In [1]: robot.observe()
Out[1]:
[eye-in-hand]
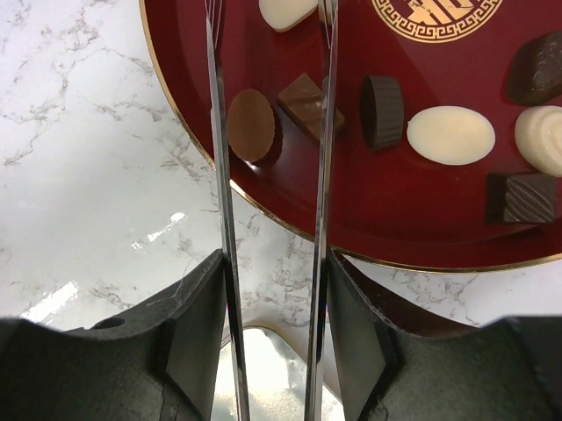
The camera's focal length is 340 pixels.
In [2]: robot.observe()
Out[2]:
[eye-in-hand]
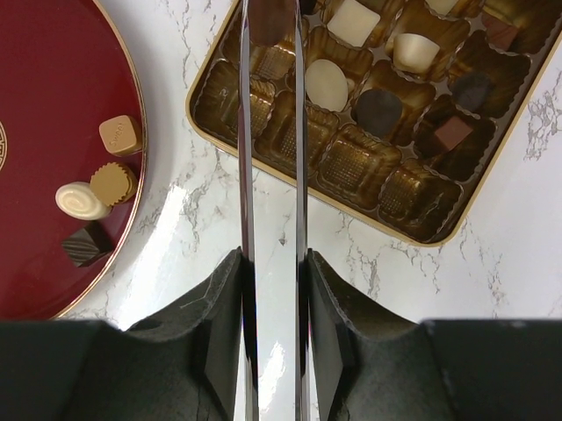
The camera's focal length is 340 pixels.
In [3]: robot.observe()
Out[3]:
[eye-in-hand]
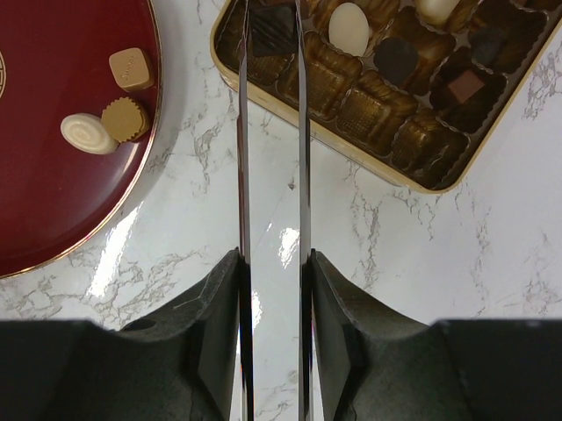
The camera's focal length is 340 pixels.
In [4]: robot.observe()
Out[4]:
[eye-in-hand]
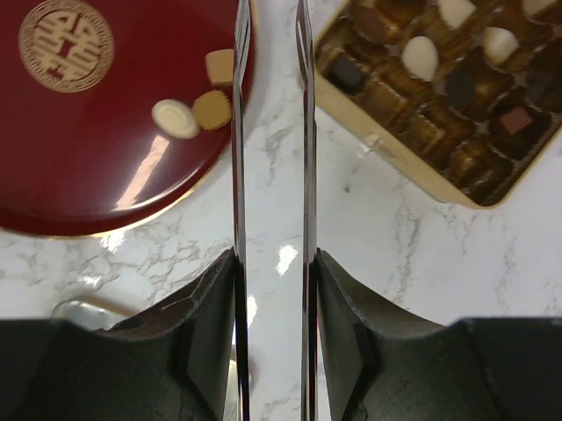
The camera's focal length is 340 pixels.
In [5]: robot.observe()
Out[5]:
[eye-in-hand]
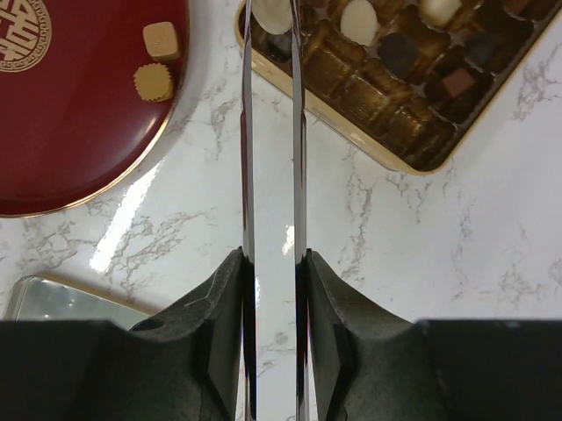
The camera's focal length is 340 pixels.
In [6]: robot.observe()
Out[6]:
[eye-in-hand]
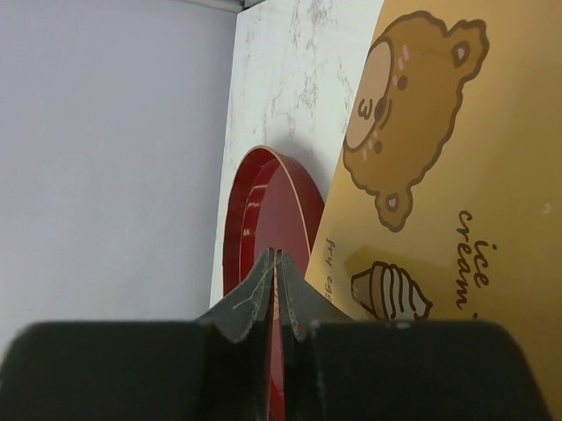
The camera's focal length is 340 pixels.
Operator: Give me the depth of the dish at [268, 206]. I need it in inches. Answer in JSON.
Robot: {"estimate_in": 15.9}
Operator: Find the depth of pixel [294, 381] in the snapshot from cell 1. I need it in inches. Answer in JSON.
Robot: {"estimate_in": 7.7}
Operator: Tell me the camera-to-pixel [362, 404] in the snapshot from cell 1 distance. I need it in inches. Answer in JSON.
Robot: {"estimate_in": 3.3}
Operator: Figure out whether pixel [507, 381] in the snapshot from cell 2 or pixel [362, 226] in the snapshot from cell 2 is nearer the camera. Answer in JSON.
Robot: {"estimate": "pixel [507, 381] in the snapshot from cell 2"}
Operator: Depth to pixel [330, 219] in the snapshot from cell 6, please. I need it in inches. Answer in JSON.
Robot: {"estimate_in": 5.9}
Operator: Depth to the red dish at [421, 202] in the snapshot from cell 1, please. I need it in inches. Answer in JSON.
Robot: {"estimate_in": 7.1}
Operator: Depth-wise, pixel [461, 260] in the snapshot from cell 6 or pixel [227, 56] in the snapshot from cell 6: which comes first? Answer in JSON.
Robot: {"estimate": "pixel [461, 260] in the snapshot from cell 6"}
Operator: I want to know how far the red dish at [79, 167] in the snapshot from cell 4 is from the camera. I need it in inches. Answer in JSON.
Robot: {"estimate_in": 11.0}
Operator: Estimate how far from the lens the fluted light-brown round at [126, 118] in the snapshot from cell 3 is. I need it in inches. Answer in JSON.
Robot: {"estimate_in": 9.2}
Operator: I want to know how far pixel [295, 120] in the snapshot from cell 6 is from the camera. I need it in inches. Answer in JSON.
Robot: {"estimate_in": 13.2}
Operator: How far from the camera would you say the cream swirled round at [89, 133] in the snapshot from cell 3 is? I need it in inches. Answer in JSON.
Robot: {"estimate_in": 9.4}
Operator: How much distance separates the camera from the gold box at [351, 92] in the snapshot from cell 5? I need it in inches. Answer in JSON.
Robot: {"estimate_in": 11.3}
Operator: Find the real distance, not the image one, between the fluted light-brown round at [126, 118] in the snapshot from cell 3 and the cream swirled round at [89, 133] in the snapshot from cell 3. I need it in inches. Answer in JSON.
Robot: {"estimate_in": 1.2}
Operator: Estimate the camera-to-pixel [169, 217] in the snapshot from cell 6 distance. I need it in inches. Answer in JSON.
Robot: {"estimate_in": 28.8}
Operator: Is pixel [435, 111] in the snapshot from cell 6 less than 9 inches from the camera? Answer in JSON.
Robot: {"estimate": true}
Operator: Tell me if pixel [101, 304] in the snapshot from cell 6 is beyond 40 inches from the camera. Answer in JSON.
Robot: {"estimate": false}
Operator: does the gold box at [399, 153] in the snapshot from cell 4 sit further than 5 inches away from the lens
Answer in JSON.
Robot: {"estimate": true}
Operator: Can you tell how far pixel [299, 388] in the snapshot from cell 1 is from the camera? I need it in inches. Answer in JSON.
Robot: {"estimate_in": 7.7}
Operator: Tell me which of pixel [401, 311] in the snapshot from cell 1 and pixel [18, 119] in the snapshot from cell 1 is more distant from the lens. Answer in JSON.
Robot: {"estimate": "pixel [18, 119] in the snapshot from cell 1"}
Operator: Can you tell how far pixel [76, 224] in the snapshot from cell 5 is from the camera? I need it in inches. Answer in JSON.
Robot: {"estimate_in": 11.9}
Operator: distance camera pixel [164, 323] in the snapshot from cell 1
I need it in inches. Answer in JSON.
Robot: {"estimate_in": 2.9}
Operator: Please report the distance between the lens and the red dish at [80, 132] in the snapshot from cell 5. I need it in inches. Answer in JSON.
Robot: {"estimate_in": 11.2}
